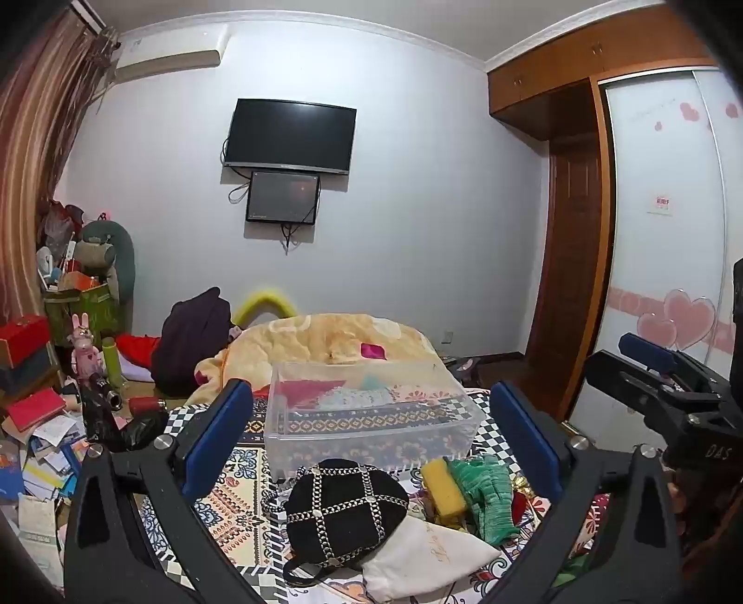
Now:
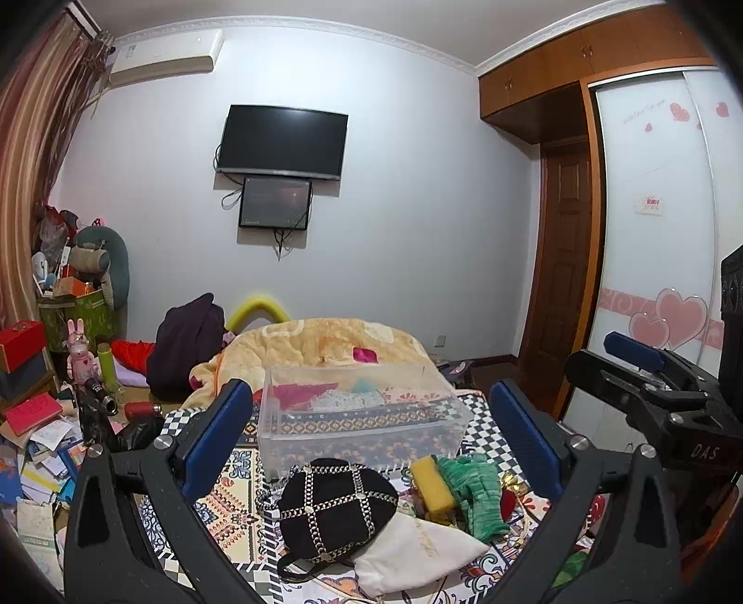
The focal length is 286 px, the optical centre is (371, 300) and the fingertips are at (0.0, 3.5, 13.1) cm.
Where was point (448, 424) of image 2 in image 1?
[459, 424]
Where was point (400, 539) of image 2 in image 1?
[409, 544]
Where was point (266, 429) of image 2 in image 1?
[273, 427]
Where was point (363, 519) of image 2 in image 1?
[373, 524]
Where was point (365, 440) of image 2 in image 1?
[374, 440]
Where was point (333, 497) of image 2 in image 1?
[342, 501]
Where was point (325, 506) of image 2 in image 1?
[334, 510]
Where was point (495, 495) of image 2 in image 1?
[507, 498]
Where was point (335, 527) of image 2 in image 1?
[344, 531]
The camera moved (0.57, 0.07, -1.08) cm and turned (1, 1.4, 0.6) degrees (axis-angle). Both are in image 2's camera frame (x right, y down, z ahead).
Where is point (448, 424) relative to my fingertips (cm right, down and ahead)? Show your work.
In image 1: (459, 424)
Lens distortion: too large to triangulate
Depth by eye ≈ 31.2 cm
Right of the camera ≈ 9.2 cm
Down from the camera ≈ 14.9 cm
Offset = (right, down, depth) - fingertips = (9.2, 14.9, 31.2) - (0.0, 3.5, 13.1) = (9.2, 11.4, 18.1) cm
Between the fingers? no
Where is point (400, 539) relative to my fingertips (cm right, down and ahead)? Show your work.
In image 1: (409, 544)
Lens distortion: too large to triangulate
Depth by eye ≈ 18.3 cm
Right of the camera ≈ 2.5 cm
Down from the camera ≈ 20.9 cm
Offset = (right, down, depth) - fingertips = (2.5, 20.9, 18.3) - (0.0, 3.5, 13.1) = (2.5, 17.4, 5.2) cm
Between the fingers? no
